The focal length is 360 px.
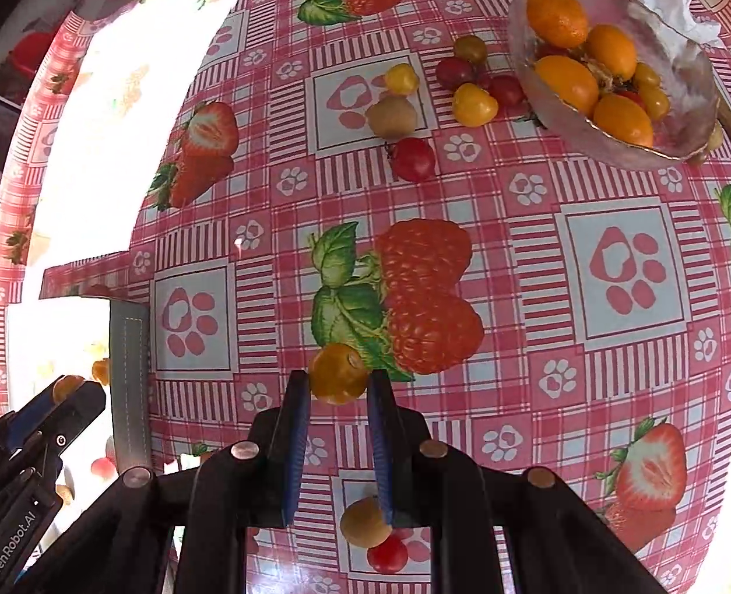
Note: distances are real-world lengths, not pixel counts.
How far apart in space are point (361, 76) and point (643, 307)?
208 millimetres

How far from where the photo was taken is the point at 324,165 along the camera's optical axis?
0.631 feet

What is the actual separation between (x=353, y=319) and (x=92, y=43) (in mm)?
563

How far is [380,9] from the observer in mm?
199

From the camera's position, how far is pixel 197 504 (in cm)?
5.6

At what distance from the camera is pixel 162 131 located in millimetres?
235

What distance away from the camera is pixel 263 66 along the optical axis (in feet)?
0.71

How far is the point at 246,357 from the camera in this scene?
190 mm

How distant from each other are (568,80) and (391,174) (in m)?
0.11

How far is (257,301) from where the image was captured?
0.19m

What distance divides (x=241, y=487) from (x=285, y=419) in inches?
1.02

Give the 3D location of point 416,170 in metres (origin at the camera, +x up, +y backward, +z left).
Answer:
(0.061, -0.164, -0.025)

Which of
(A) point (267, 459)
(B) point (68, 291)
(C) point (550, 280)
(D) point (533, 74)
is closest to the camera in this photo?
(A) point (267, 459)

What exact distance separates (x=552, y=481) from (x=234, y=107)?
10.53 inches

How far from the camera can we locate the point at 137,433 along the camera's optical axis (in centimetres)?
18.8

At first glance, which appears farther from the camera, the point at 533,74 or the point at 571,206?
the point at 571,206

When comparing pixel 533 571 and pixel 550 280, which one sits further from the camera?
pixel 550 280

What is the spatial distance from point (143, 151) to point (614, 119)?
325mm

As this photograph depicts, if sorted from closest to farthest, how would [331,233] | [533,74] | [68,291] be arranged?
[533,74]
[331,233]
[68,291]

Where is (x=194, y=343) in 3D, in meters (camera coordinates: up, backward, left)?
(-0.029, -0.199, 0.103)

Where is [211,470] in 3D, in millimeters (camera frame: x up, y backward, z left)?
(-38, -66, 33)

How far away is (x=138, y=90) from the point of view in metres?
0.26

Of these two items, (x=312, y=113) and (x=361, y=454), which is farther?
(x=312, y=113)
